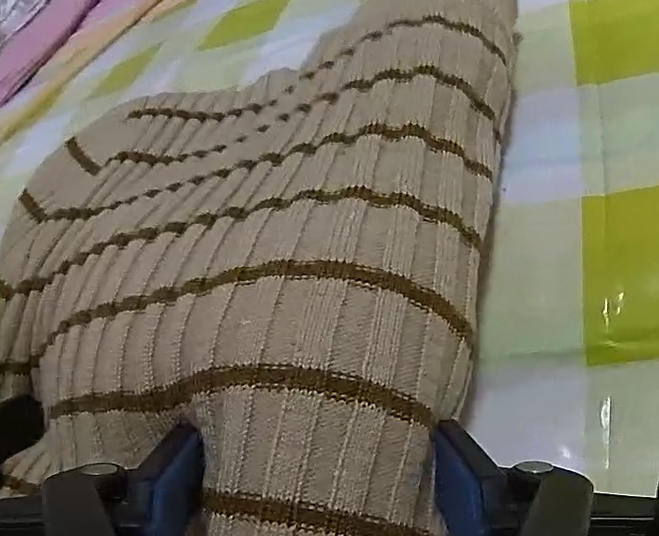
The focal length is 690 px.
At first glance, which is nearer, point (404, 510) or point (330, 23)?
point (404, 510)

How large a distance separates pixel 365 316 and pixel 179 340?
0.129 ft

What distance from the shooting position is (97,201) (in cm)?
20.5

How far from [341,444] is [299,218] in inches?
2.00

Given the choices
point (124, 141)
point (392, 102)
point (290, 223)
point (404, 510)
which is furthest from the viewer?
point (124, 141)

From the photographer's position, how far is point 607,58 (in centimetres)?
23.4

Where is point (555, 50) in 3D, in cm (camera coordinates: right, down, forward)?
(8.8, -8.4, 24.9)

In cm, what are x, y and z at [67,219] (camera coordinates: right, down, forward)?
(-8.5, -1.6, 21.3)

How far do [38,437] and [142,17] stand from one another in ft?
1.540

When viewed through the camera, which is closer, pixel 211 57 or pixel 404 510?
pixel 404 510

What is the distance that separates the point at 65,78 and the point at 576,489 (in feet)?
1.864

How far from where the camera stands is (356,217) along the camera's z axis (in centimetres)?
14.4

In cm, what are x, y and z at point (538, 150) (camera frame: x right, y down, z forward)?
(7.0, -3.9, 22.3)

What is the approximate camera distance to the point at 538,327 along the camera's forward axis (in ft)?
0.599

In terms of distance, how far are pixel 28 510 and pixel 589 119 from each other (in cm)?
20.5

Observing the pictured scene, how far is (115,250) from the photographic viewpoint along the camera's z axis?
0.579 feet

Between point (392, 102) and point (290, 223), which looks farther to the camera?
point (392, 102)

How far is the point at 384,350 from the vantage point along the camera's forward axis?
128 millimetres

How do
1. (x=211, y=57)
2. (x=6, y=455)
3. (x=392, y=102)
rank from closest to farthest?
(x=392, y=102), (x=6, y=455), (x=211, y=57)

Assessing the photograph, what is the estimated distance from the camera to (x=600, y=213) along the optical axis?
19.7cm

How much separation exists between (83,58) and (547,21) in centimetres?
43.9

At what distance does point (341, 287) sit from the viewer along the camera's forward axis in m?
0.133

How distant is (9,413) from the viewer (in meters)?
0.206
